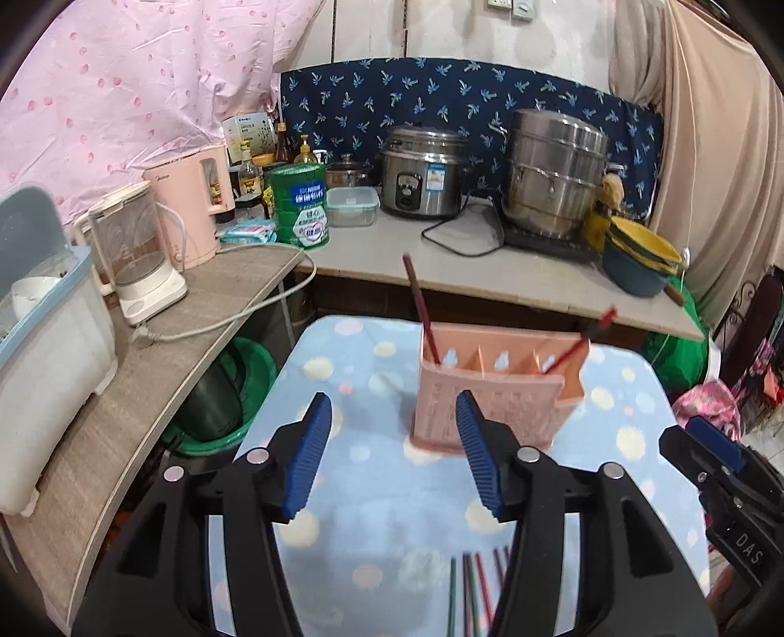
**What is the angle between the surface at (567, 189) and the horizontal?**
85°

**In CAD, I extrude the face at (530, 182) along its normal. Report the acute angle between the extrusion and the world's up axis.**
81°

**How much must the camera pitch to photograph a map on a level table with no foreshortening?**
52°

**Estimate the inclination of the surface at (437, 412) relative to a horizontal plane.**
89°

